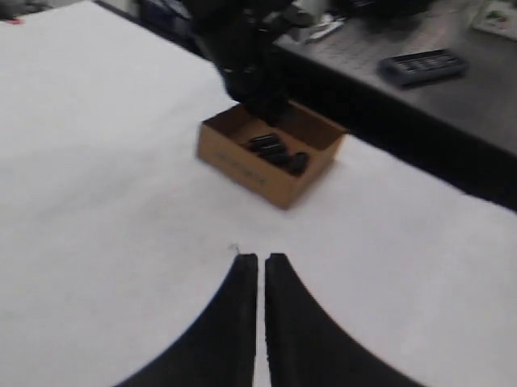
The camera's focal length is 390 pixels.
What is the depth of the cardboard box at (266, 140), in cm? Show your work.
Actual size ≈ 16.2 cm
Endpoints: (220, 113), (320, 173)
Size in the image = √((320 − 220)² + (173 − 113)²) = 117 px
Depth = focal length × actual size ÷ size in the image = 390 × 16.2 ÷ 117 = 54.0 cm
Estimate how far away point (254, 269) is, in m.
0.104
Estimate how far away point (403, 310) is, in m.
0.438
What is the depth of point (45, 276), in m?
0.374
